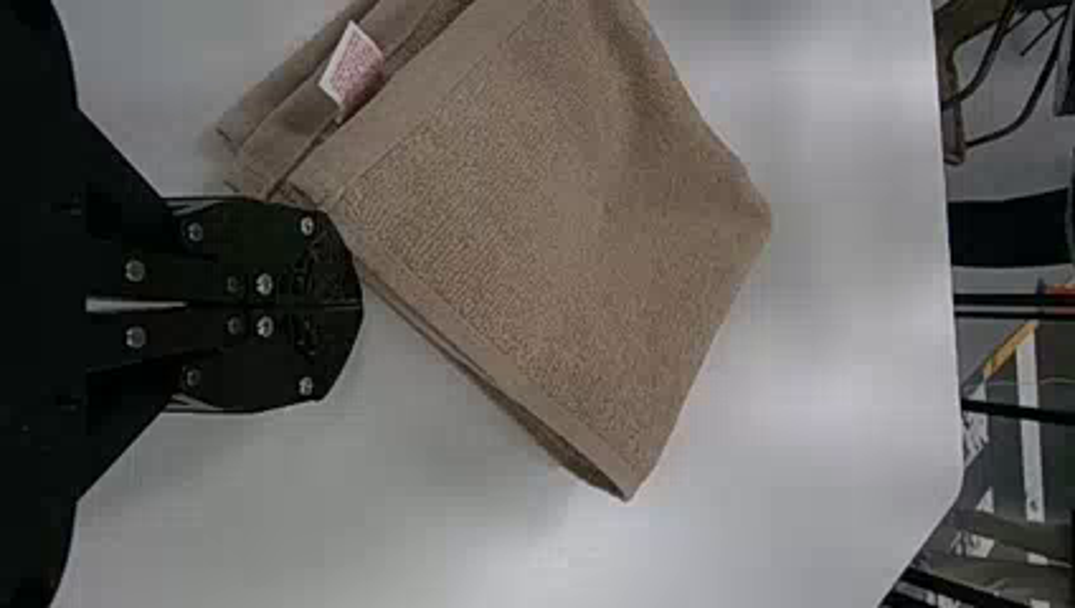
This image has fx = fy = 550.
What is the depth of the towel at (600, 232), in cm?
27.2
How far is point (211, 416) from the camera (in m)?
0.180
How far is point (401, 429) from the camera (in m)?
0.222
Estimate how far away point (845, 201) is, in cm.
47.0
